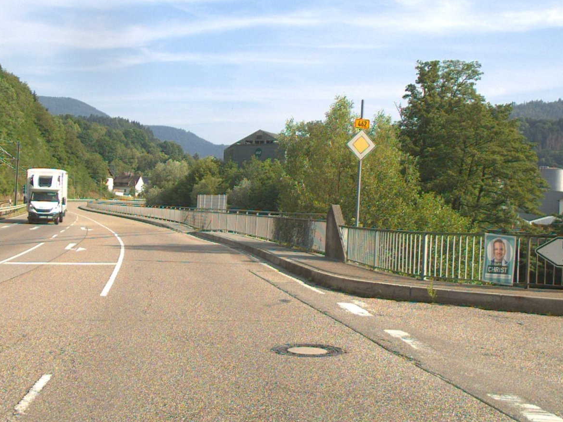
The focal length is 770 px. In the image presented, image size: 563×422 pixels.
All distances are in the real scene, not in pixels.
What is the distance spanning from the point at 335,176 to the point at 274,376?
1901 centimetres

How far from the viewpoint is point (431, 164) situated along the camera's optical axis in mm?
75318

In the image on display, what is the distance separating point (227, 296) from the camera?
14.0 meters

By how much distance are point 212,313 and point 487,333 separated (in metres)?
3.93

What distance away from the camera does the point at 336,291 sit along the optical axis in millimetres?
15409

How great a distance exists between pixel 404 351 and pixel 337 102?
1811 cm

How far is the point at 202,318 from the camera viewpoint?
11.0 m

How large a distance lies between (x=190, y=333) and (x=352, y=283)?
5981mm

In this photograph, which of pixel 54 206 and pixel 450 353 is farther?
pixel 54 206

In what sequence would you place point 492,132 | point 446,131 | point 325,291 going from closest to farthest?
point 325,291, point 492,132, point 446,131

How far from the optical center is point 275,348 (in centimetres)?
871

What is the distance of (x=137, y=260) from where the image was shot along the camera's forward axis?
2312cm

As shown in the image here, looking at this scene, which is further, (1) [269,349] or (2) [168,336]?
(2) [168,336]

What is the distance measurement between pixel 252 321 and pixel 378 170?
14846mm

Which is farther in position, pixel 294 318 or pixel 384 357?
pixel 294 318

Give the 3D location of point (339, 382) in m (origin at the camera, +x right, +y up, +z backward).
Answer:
(0.52, -1.47, -7.04)

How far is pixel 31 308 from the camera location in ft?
38.8

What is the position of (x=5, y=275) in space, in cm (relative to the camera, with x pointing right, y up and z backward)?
(-631, -141, -1734)

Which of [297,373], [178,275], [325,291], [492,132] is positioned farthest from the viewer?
[492,132]

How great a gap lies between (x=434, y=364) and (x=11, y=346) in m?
4.60

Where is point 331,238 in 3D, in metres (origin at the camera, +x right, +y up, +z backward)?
(1.38, -0.74, -21.80)

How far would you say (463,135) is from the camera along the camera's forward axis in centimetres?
7557

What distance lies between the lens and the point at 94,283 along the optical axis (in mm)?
15942
